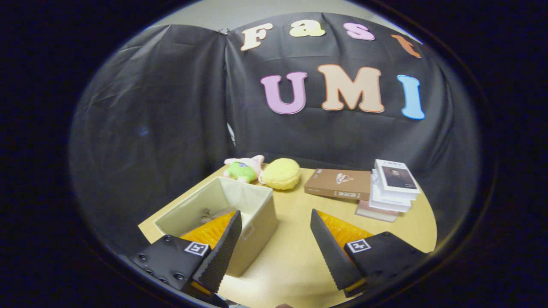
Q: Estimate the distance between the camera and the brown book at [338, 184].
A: ~50.4 cm
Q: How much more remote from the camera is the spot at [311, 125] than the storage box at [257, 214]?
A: ~53.5 cm
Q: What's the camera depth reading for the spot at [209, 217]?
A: ~37.1 cm
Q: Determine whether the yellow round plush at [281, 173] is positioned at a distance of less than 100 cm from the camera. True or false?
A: true
